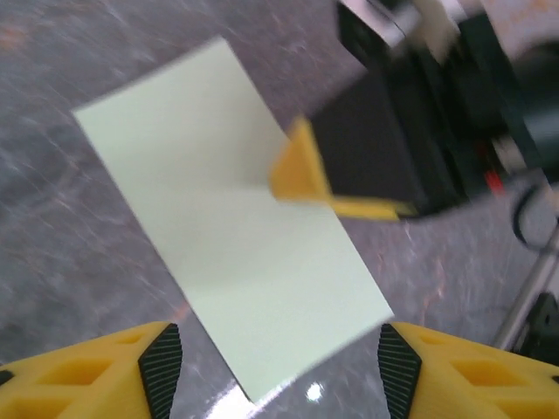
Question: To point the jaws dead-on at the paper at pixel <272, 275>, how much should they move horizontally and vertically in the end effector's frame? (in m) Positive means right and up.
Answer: (-0.004, -0.061)

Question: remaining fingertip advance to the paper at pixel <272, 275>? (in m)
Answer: 0.111

